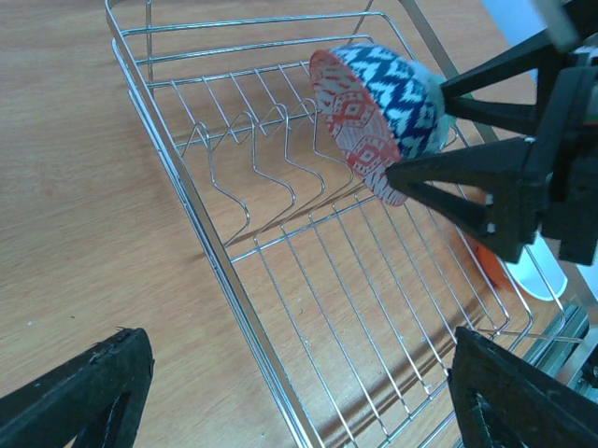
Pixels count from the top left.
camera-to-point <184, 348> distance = 284 millimetres
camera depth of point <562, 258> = 166 millimetres
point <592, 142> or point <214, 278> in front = point <592, 142>
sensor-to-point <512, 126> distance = 215 millimetres
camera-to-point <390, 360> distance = 356 millimetres
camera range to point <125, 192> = 305 millimetres
